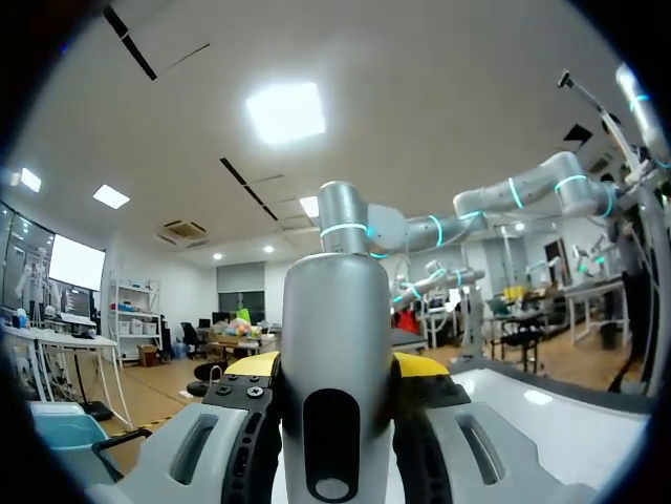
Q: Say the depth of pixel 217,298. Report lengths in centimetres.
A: 539.9
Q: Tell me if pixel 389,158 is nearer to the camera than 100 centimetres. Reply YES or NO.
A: NO.
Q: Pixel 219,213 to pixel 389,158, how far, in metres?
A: 2.656
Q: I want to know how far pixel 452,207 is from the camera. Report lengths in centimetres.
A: 362.2
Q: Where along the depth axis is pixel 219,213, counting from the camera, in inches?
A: 123.0
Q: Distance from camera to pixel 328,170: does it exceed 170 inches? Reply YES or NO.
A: NO.
